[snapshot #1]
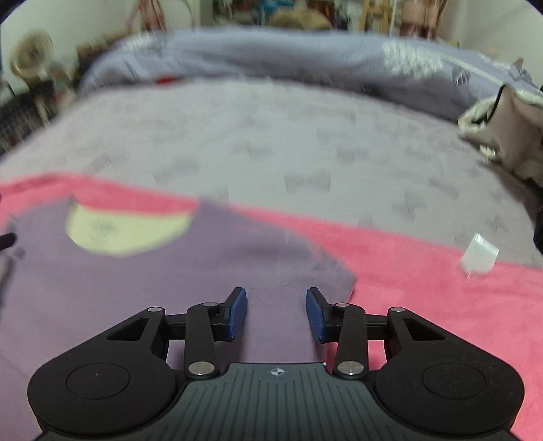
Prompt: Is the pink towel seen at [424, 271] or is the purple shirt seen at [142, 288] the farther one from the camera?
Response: the pink towel

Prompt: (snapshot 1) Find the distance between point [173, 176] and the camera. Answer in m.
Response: ~0.273 metres

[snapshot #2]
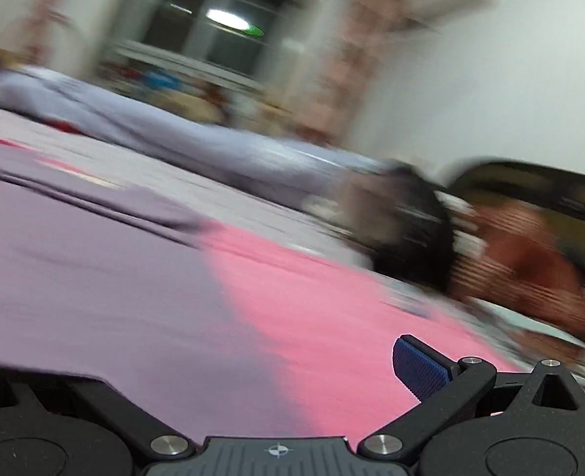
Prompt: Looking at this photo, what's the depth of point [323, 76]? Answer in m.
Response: ~2.299 metres

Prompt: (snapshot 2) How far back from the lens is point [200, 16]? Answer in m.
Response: ~2.854 metres

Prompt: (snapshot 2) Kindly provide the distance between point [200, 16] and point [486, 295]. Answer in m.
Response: ~3.314 metres

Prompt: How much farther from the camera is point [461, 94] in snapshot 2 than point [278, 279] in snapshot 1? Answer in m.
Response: 1.647 metres

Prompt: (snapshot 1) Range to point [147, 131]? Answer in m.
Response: ~0.363 metres

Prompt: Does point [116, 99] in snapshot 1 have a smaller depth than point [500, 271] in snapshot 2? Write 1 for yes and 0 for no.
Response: 1

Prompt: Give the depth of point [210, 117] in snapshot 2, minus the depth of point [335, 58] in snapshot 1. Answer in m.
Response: 1.300 metres

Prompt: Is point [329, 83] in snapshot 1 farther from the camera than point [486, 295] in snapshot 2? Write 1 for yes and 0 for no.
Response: 0

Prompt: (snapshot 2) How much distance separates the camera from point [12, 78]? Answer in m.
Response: ~0.831 metres

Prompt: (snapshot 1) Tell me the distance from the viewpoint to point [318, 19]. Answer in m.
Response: ~1.004 metres

